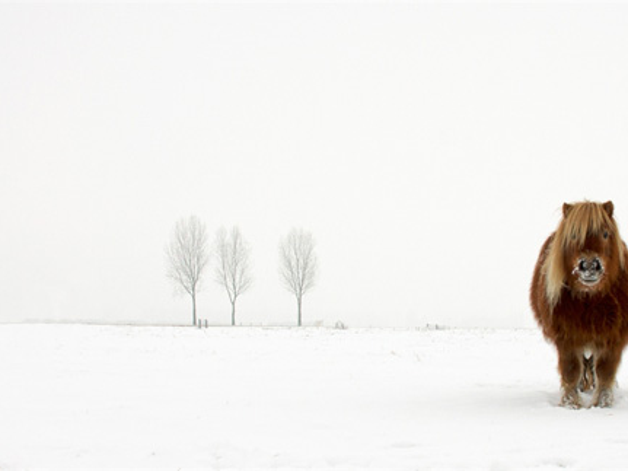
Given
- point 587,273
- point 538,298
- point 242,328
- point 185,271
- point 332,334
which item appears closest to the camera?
point 587,273

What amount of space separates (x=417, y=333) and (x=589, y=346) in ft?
56.6

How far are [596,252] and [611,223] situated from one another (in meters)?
0.63

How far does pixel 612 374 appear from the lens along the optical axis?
6.81 m

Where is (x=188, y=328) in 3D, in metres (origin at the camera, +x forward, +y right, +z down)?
(27.79, -6.23, 4.66)

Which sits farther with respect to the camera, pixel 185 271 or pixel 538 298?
pixel 185 271

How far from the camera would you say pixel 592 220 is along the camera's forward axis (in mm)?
6684

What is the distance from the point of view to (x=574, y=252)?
6.71m

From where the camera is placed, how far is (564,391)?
7.05m

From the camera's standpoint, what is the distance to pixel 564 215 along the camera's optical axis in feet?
23.5

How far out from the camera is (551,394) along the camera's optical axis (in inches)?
309

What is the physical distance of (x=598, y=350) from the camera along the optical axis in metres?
6.90

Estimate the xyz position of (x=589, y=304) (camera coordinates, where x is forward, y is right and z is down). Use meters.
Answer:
(6.87, 3.59, 0.90)

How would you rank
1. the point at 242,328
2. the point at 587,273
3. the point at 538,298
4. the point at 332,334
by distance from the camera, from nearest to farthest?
1. the point at 587,273
2. the point at 538,298
3. the point at 332,334
4. the point at 242,328

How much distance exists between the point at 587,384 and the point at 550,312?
5.44ft

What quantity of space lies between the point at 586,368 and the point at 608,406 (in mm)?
1108

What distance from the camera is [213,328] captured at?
28.0 meters

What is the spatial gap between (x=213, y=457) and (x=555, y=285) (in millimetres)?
4720

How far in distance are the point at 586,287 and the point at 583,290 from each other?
0.18m

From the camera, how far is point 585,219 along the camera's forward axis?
22.0 ft

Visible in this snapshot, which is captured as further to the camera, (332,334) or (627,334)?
(332,334)

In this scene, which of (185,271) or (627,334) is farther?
(185,271)

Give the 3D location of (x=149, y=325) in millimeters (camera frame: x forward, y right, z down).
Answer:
(30119, -8824, 4864)
